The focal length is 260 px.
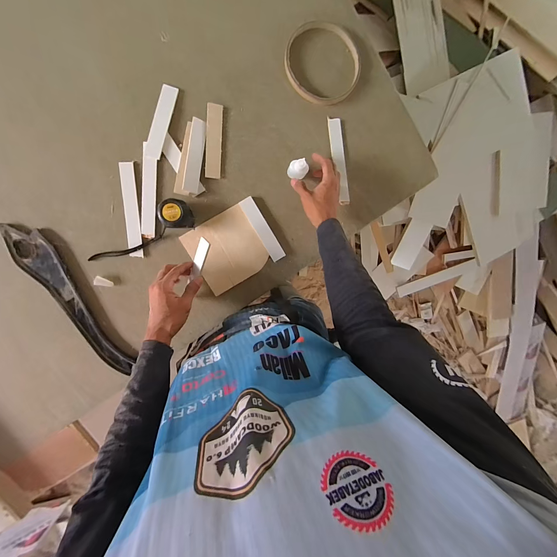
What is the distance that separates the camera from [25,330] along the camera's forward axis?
1.738ft

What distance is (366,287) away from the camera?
44.1 centimetres

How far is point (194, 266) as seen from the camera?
0.531 meters

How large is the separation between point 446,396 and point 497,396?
5.413 feet

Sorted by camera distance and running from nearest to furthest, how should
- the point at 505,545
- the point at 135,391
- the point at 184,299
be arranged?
the point at 505,545 < the point at 135,391 < the point at 184,299

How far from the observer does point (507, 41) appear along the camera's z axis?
1033 mm

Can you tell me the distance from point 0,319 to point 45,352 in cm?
10.3

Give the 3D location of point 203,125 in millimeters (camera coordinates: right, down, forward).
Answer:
(-154, -315, 543)

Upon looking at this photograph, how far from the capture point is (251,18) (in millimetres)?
551

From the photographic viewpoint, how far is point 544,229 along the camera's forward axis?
1.245 m

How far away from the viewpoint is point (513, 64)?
94.5cm

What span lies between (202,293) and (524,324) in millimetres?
1620

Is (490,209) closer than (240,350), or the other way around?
(240,350)

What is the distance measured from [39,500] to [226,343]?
17.63 inches

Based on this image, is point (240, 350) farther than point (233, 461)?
Yes

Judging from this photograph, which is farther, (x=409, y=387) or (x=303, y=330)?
(x=303, y=330)

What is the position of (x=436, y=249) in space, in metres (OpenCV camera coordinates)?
(0.760, -0.142, 1.272)

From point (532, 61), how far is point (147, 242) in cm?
160.1

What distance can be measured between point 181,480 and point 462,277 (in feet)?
4.910

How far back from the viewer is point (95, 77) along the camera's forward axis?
51.1 centimetres

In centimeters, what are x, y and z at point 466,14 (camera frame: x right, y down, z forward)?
(76.1, -106.9, 107.0)

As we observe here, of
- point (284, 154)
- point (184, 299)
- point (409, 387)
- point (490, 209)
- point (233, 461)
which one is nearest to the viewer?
point (233, 461)

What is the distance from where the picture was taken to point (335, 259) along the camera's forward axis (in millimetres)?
482
